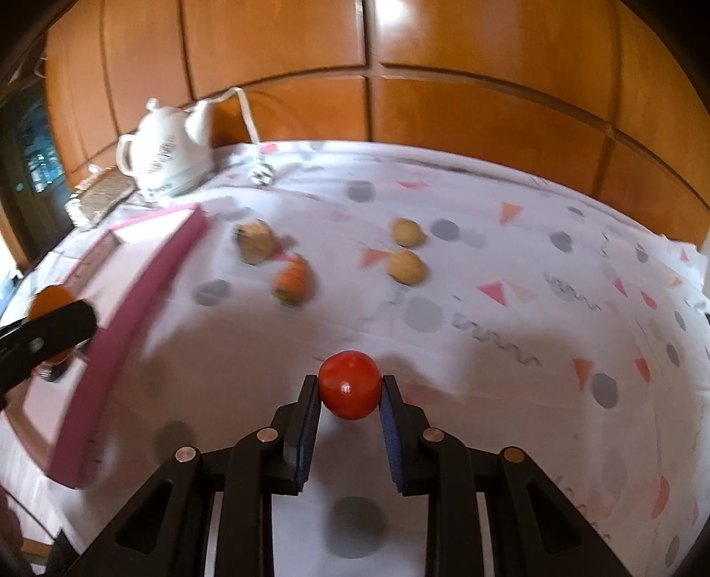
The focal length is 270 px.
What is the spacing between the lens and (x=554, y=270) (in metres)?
0.209

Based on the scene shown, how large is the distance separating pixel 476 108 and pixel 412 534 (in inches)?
18.36

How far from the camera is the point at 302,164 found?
387 millimetres

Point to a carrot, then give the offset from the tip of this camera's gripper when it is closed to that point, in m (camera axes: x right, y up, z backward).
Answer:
[292,277], offset (-0.040, 0.059, -0.055)

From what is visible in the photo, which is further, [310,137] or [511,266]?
[310,137]

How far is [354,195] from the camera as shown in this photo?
0.282 metres

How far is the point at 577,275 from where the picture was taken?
0.204m

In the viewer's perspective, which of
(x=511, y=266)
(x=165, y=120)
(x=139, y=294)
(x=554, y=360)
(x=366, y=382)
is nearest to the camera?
(x=366, y=382)

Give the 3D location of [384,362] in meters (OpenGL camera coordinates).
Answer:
(0.021, -0.031, -0.158)

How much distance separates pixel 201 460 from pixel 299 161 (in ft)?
1.442

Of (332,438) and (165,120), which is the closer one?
(332,438)

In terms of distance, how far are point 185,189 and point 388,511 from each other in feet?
1.638

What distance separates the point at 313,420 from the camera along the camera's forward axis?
0.097 meters

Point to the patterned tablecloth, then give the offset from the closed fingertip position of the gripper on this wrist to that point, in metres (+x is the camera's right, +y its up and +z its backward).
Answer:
(510,248), offset (0.159, 0.098, -0.103)

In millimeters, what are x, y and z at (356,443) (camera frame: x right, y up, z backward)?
(4, -67, -126)

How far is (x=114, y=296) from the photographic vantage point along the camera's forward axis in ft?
0.675

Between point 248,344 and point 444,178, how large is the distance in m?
0.321

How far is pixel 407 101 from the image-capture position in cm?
31.4

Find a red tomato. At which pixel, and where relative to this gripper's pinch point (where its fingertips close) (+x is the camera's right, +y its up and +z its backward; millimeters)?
(350, 384), offset (0, 7, 22)

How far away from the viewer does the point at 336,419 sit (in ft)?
0.442
